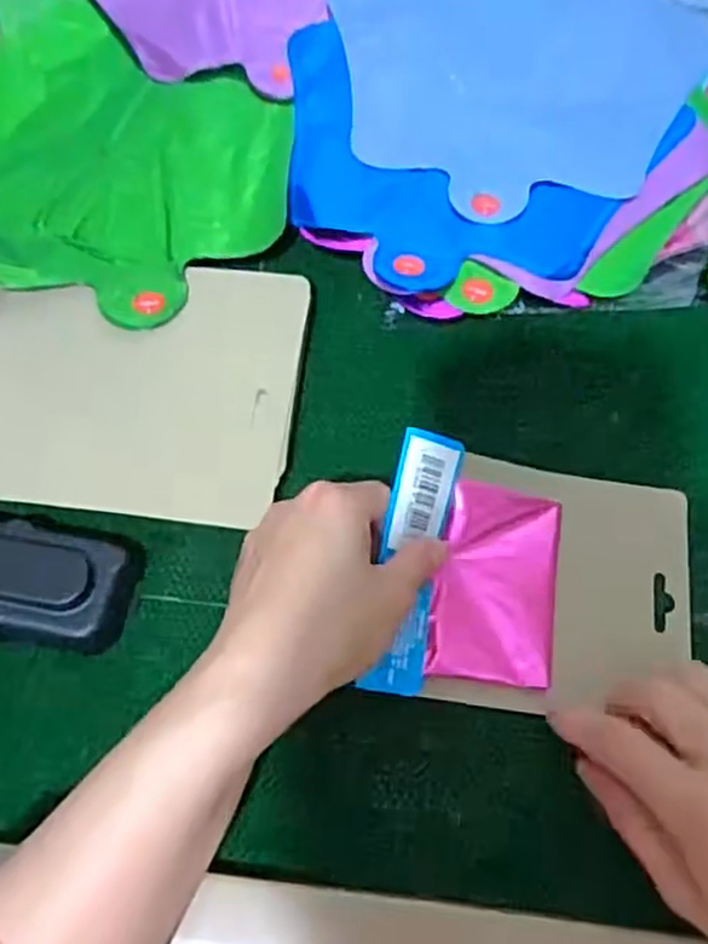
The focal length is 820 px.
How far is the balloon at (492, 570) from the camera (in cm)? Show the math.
Endpoints: (506, 488), (486, 682)
Actual size ≈ 8.7 cm
Apparent size = √((506 - 486)² + (682 - 488)²) = 195 px
Depth = focal length × actual size / apparent size = 820 × 8.7 / 195 = 36.6 cm
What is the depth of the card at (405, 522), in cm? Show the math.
Endpoints: (433, 432), (386, 694)
Actual size ≈ 11.5 cm
Apparent size = √((433 - 386)² + (694 - 432)²) = 266 px
Depth = focal length × actual size / apparent size = 820 × 11.5 / 266 = 35.5 cm
